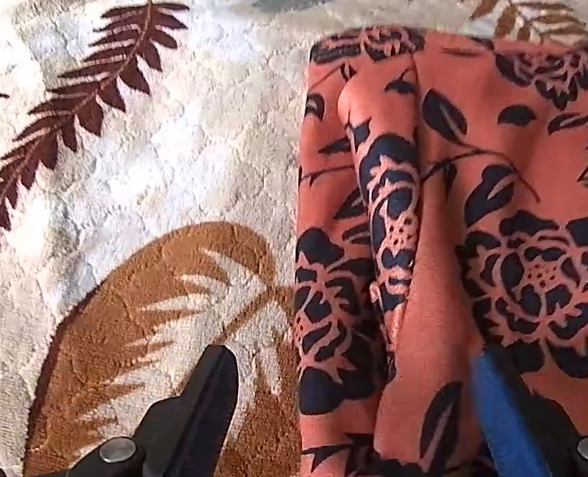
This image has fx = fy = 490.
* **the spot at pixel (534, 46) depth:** 229 mm
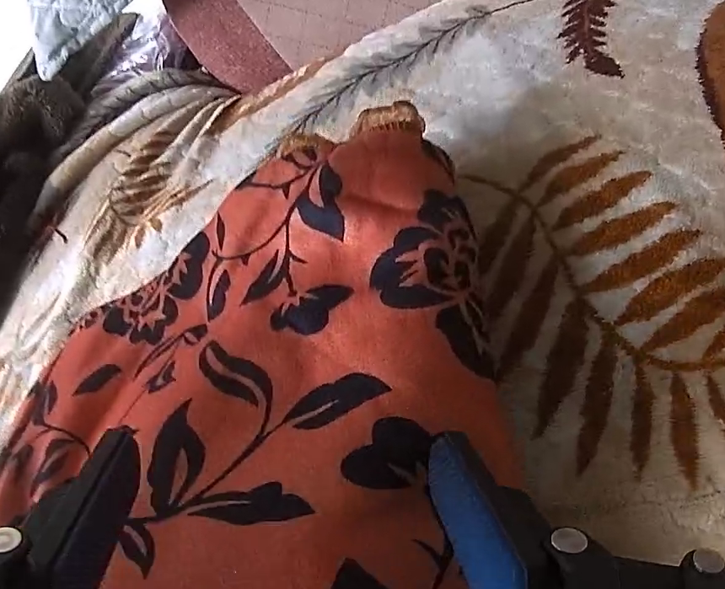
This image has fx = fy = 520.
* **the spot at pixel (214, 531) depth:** 130 mm
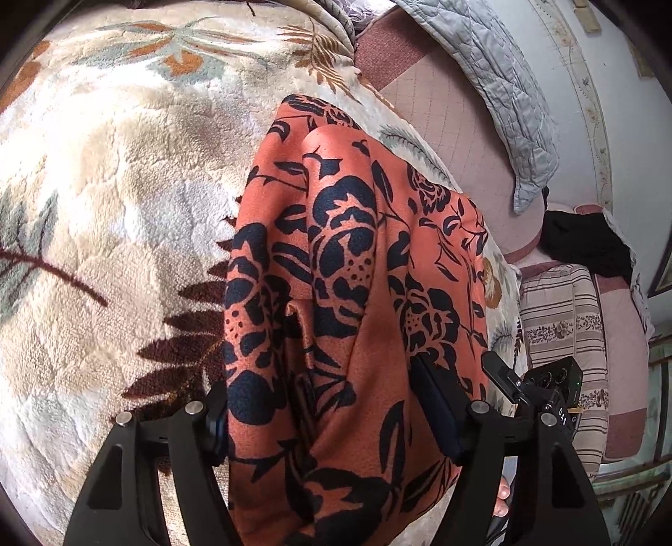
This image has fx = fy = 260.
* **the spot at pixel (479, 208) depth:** 556 mm
